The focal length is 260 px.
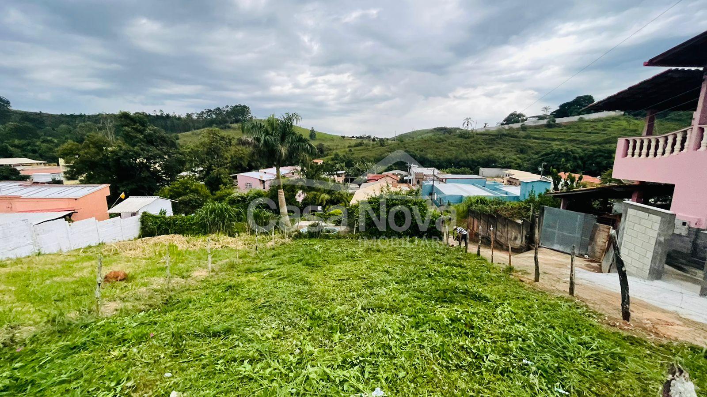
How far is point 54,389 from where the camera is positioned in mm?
2717

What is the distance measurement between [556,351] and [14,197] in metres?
18.8

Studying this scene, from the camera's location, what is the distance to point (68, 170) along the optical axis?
2136 centimetres

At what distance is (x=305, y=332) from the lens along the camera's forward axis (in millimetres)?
3906

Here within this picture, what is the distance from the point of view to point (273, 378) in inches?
118

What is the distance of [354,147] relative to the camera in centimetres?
6431

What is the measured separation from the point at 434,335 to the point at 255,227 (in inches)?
424

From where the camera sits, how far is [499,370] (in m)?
3.08

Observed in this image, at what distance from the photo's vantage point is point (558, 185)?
17.2m

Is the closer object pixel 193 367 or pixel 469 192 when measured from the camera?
pixel 193 367

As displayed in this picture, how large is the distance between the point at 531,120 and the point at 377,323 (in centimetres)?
7599

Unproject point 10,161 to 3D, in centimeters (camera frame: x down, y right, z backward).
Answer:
(-478, -4448, -3316)

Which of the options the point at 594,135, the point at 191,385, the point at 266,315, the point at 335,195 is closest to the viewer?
the point at 191,385

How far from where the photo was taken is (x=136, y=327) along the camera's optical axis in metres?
3.94

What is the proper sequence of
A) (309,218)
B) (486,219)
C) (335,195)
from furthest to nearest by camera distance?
(335,195) > (309,218) > (486,219)

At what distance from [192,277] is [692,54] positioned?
459 inches

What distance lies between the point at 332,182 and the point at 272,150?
1030 cm

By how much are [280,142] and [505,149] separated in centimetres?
5090

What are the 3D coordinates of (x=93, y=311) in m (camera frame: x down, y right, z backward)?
(1.97, -4.52, -4.44)

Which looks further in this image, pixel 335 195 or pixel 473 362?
pixel 335 195

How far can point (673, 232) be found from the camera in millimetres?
4754

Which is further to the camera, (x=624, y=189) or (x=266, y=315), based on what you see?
(x=624, y=189)

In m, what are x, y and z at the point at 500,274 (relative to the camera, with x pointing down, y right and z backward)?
(1.83, 3.53, -6.13)
